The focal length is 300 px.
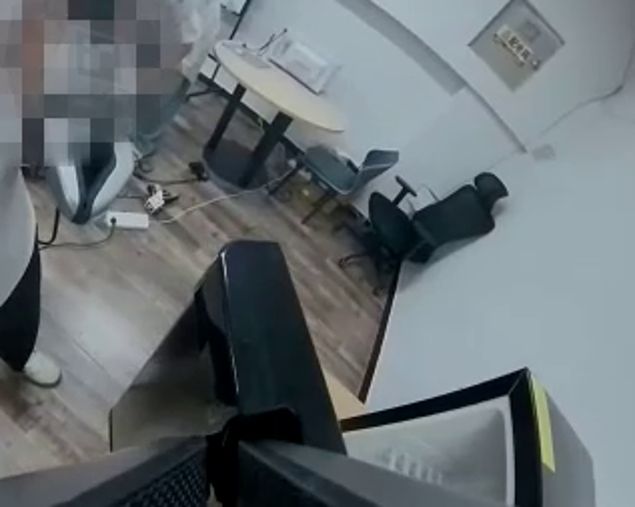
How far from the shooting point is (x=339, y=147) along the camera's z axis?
273.1cm

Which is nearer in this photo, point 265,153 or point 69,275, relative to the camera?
point 69,275

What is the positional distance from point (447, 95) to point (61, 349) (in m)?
2.934

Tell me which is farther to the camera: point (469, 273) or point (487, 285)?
point (469, 273)

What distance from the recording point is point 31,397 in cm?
69.1

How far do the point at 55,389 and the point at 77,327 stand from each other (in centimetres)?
27.7

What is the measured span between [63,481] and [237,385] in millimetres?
64

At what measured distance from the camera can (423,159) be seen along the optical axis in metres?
2.577

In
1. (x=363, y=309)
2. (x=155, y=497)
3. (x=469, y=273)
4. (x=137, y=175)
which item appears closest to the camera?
(x=155, y=497)

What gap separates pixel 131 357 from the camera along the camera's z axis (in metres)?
1.041

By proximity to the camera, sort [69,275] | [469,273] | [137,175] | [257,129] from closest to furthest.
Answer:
[69,275] < [137,175] < [469,273] < [257,129]

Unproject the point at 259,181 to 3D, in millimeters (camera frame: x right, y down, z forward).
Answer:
(-433, -568, 2326)

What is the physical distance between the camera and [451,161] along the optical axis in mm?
2516

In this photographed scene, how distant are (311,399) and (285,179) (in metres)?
2.365

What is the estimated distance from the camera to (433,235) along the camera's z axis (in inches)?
95.29

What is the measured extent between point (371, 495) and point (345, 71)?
279.7 centimetres

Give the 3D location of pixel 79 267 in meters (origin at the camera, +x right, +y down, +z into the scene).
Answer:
(-1.056, 0.041, 1.081)

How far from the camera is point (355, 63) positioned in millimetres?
2336

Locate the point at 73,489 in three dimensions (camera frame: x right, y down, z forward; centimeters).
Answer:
(-5.3, 5.5, 4.2)

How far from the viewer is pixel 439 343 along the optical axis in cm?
169.4

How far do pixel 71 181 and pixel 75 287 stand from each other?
118.5 cm

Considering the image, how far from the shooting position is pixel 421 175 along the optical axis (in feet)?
8.678

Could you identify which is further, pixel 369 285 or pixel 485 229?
pixel 369 285
